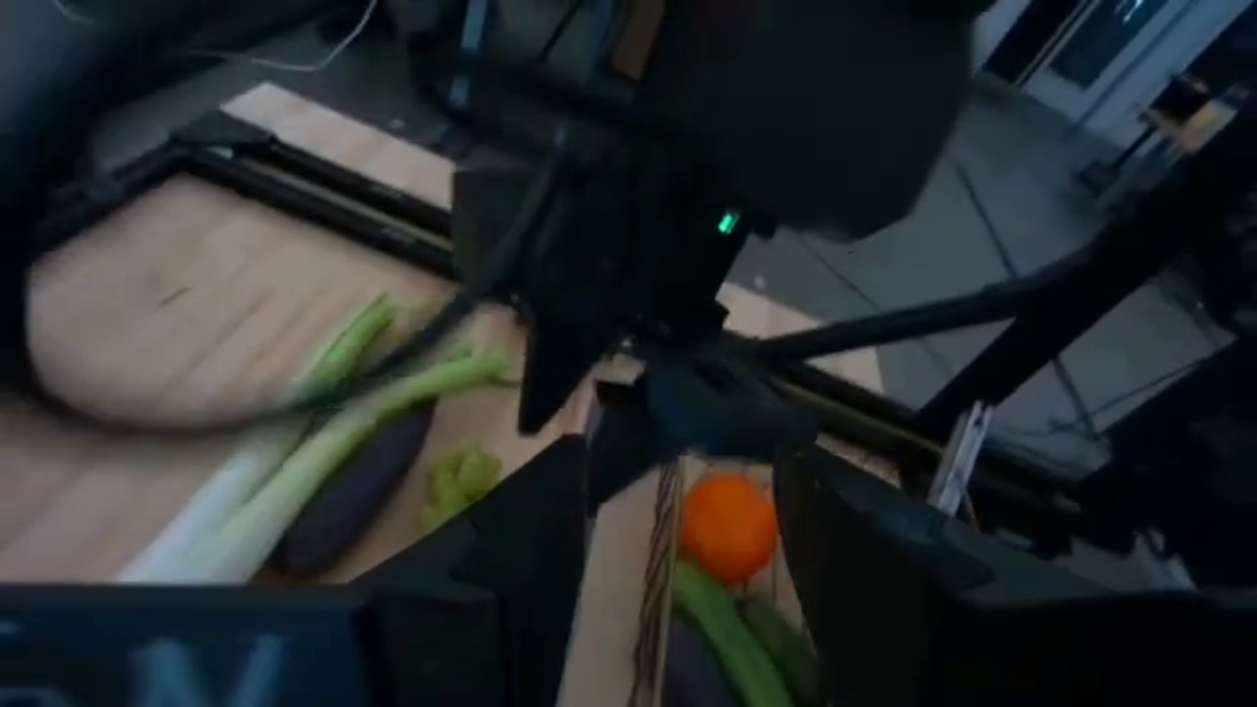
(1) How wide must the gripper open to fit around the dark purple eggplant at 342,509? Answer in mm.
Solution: 36 mm
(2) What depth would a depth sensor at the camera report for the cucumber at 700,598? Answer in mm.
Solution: 418 mm
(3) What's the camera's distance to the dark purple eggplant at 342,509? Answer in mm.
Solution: 374 mm
